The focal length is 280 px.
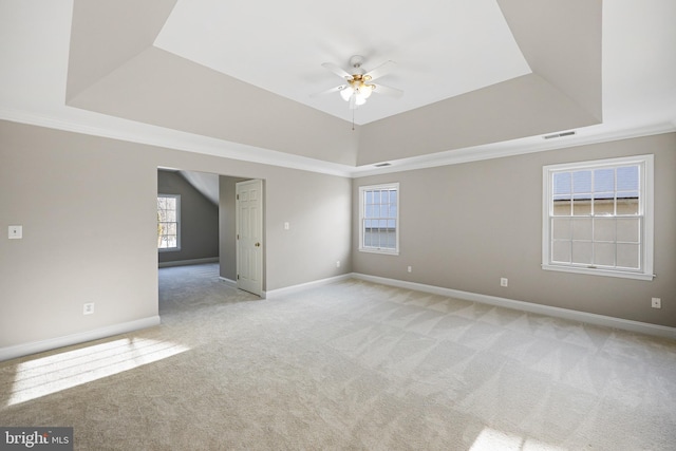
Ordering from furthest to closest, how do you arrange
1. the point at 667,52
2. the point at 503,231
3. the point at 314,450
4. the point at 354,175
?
1. the point at 354,175
2. the point at 503,231
3. the point at 667,52
4. the point at 314,450

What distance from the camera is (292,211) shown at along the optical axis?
5551mm

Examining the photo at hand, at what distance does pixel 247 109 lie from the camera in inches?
145

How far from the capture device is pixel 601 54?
2.26 m

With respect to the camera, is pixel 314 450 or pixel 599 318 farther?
pixel 599 318

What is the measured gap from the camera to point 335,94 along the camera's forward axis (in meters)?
3.73

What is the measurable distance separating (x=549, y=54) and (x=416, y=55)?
1.20 metres

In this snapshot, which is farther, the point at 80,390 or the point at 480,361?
the point at 480,361

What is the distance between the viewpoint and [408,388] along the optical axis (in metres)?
2.44

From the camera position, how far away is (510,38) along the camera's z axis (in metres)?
2.60

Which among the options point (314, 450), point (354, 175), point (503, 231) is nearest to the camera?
point (314, 450)

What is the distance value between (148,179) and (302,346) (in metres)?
2.99

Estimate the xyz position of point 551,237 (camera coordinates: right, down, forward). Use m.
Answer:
(3.21, 0.17, 4.26)

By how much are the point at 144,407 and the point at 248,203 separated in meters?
3.85

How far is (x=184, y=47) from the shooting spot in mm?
2689

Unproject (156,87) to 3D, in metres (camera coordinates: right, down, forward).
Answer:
(-1.90, -1.45, 2.97)

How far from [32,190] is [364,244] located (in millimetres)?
5431

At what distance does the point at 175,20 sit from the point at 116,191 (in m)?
2.25

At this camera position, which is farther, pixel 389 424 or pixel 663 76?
pixel 663 76

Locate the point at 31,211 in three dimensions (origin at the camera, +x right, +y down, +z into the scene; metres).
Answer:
(-3.26, -0.15, 3.02)

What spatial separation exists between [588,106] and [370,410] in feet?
12.5

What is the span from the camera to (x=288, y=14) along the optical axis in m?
2.36

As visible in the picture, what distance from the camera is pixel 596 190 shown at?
3977mm
